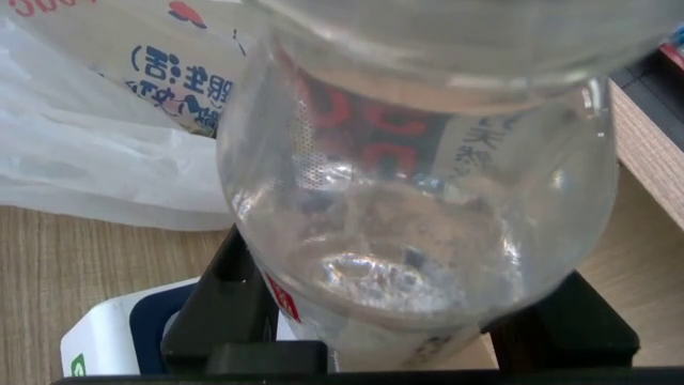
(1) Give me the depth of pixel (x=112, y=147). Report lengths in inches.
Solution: 7.5 in
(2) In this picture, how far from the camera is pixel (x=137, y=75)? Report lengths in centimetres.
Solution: 25.9 cm
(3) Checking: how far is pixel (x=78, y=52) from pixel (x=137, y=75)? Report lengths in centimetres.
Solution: 3.7 cm
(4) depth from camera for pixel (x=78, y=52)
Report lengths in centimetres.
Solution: 23.3 cm
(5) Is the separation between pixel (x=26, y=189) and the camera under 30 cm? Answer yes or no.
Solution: yes
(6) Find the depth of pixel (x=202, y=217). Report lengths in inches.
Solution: 9.2 in
